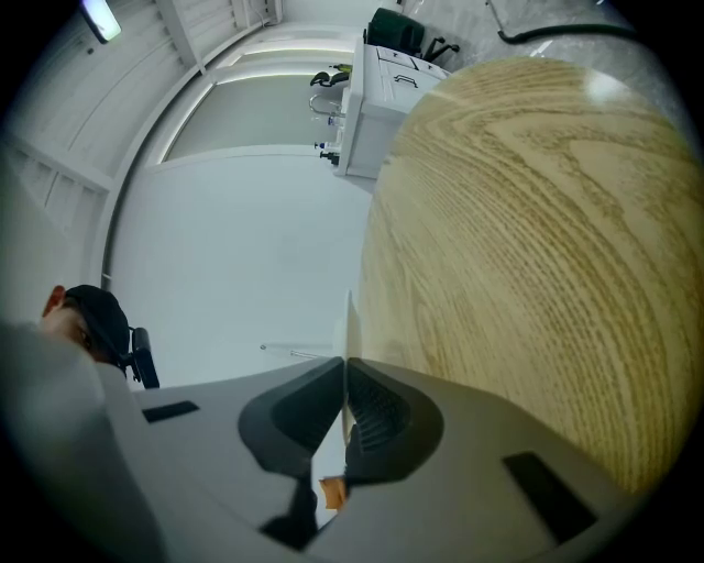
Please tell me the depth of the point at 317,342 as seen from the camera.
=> about 32.3 in
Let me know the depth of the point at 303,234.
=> about 33.5 in
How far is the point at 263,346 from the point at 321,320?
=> about 14.0 in
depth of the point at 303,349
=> about 31.9 in
